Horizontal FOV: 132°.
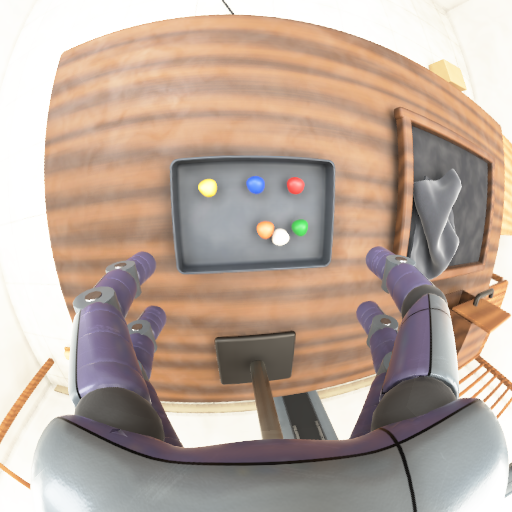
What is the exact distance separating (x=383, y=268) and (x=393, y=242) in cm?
26.0

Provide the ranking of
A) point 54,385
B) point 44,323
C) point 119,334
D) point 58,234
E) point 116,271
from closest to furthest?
1. point 119,334
2. point 116,271
3. point 58,234
4. point 44,323
5. point 54,385

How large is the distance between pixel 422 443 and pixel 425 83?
1.735 feet

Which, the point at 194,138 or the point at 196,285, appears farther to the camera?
the point at 196,285

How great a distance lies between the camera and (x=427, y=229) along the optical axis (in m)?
0.29

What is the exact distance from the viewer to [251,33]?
20.6 centimetres

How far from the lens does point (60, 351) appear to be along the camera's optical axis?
3.746ft

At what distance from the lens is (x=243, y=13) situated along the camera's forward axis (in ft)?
2.36

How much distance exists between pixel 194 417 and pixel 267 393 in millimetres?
1506

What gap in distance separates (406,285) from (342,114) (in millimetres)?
282

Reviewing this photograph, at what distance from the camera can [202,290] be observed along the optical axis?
30.5 centimetres

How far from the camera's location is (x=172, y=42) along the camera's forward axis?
0.20 meters

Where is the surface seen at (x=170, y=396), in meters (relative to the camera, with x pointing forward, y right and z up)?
(0.360, -0.171, -0.281)

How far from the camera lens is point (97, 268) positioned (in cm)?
27.5

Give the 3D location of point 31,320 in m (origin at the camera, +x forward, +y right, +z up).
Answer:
(1.041, -1.744, -0.501)

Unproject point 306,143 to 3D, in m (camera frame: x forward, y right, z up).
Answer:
(0.267, 0.068, 0.151)

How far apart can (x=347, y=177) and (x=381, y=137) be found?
9.8 centimetres

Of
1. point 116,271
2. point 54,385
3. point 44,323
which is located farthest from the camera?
point 54,385

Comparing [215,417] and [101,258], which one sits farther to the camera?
[215,417]

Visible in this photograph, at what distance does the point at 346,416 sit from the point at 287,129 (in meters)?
1.79

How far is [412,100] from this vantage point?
258mm

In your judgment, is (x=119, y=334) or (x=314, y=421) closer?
(x=119, y=334)

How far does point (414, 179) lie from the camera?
0.29m
